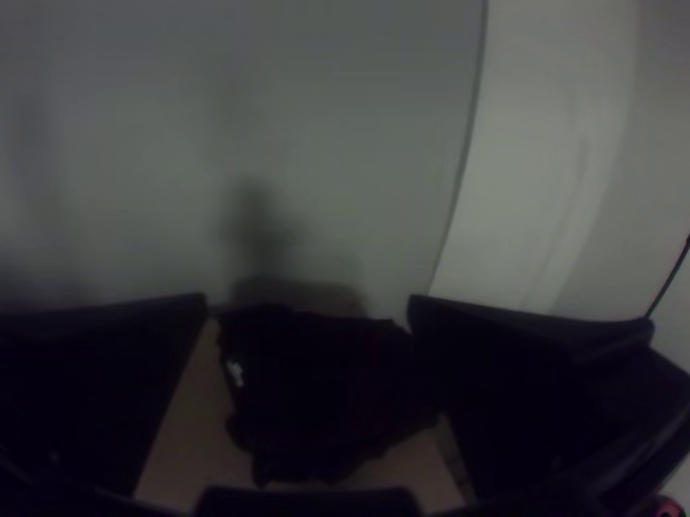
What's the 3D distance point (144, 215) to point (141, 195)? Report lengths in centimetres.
Straight line: 4.7 centimetres.
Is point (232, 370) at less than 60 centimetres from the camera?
Yep.
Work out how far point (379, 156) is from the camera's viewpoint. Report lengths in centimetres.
The depth is 68.4 centimetres.
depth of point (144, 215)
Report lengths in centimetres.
58.0 centimetres, roughly.
